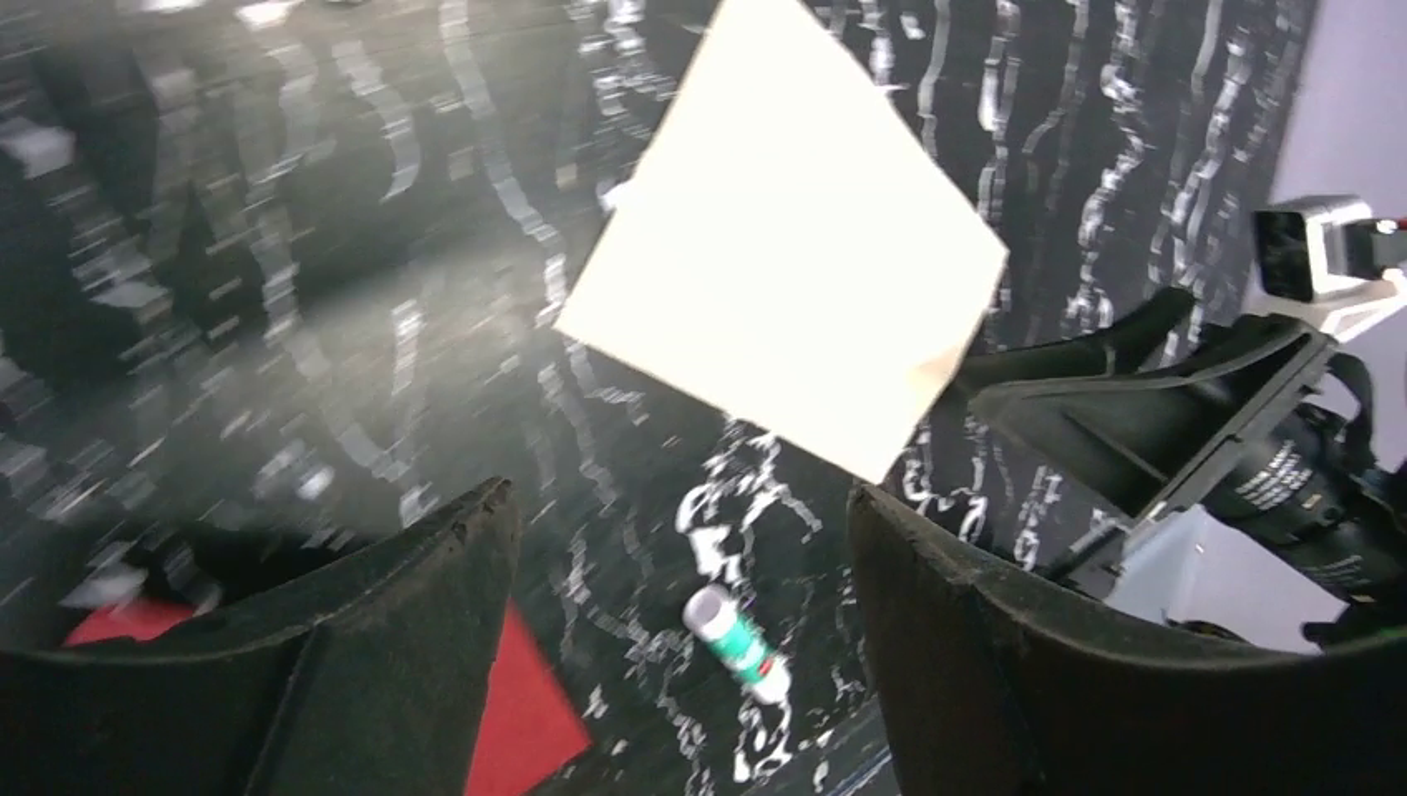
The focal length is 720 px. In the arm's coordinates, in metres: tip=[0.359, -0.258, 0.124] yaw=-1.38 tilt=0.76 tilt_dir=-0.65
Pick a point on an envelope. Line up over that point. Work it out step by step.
Envelope: at (783, 289)
Where the gripper would land: (487, 351)
Gap right in the picture ≈ 0.124 m
Gap up in the picture ≈ 0.005 m
Picture right, in the arm's axes = (cos(yaw), sin(yaw)) = (cos(-1.38), sin(-1.38)) = (0.190, -0.982)
Picture up, in the arm's axes = (-sin(yaw), cos(yaw)) = (0.982, 0.190)
Move = gap right · picture right + gap up · picture up = 0.124 · (0.190, -0.982) + 0.005 · (0.982, 0.190) = (0.028, -0.121) m
Target = tip + move = (0.359, -0.258) + (0.028, -0.121) = (0.387, -0.379) m
Length of the move = √(0.028² + (-0.121)²) = 0.124 m
Lined up to begin with (within 0.02 m)? 0.124 ≥ 0.02, so no
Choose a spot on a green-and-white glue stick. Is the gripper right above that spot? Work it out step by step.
Green-and-white glue stick: at (720, 626)
Where the gripper would land: (487, 351)
Gap right in the picture ≈ 0.084 m
Gap up in the picture ≈ -0.138 m
Picture right, in the arm's axes = (cos(yaw), sin(yaw)) = (cos(-1.38), sin(-1.38)) = (0.190, -0.982)
Picture up, in the arm's axes = (-sin(yaw), cos(yaw)) = (0.982, 0.190)
Move = gap right · picture right + gap up · picture up = 0.084 · (0.190, -0.982) + (-0.138) · (0.982, 0.190) = (-0.120, -0.109) m
Target = tip + move = (0.359, -0.258) + (-0.120, -0.109) = (0.239, -0.367) m
Length of the move = √((-0.120)² + (-0.109)²) = 0.162 m
Lined up (within 0.02 m)? 0.162 ≥ 0.02, so no
